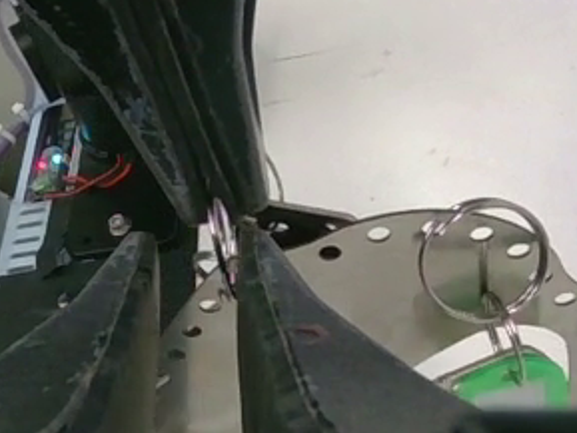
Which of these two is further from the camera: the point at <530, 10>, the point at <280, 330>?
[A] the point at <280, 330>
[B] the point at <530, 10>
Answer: B
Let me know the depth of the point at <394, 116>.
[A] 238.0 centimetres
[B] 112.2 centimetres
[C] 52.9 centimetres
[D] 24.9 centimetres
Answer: C
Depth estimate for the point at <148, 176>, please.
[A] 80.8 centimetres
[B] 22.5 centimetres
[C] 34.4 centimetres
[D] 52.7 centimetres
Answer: D
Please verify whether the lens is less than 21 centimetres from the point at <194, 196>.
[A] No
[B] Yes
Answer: B
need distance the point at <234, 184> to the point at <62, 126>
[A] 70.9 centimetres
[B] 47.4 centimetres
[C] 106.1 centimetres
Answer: B
